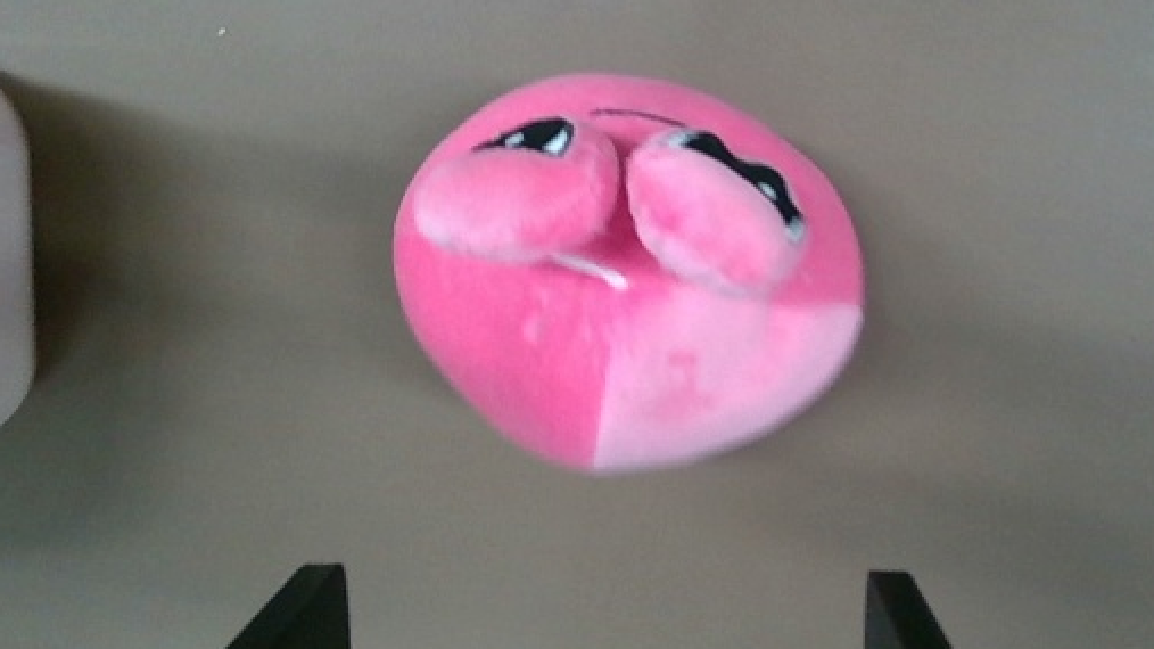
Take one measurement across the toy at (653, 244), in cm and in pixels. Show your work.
True span ≈ 14.8 cm
Edge pixels: (483, 415), (768, 130)
Span in the image = √((768 − 483)² + (415 − 130)²) = 403 px
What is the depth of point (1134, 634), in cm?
43.6
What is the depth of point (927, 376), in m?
0.420
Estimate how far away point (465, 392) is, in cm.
33.7
